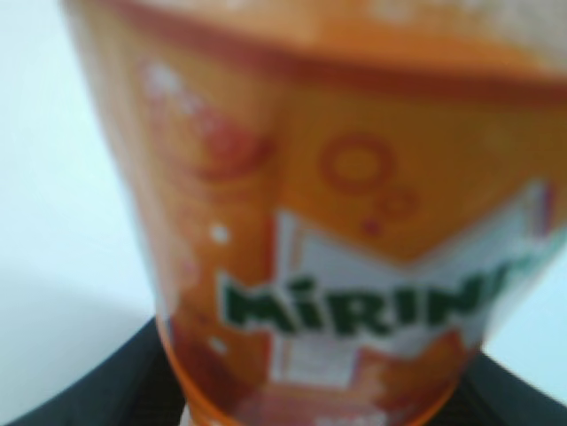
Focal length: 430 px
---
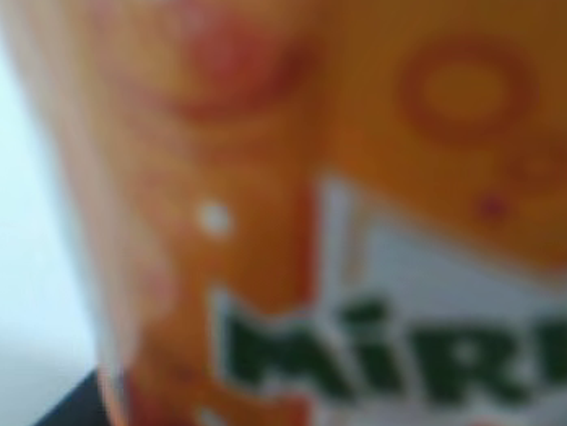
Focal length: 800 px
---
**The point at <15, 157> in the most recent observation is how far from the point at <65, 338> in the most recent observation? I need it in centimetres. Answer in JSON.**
{"answer_cm": 6.1}

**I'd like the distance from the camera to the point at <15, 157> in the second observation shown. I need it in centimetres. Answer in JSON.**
{"answer_cm": 22.5}

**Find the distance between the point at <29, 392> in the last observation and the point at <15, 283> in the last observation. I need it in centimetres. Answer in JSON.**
{"answer_cm": 2.9}

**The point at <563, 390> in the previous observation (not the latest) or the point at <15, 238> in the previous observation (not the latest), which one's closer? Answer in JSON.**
{"answer": "point at <563, 390> in the previous observation (not the latest)"}

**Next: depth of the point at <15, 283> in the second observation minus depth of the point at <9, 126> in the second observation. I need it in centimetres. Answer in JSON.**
{"answer_cm": -3.4}

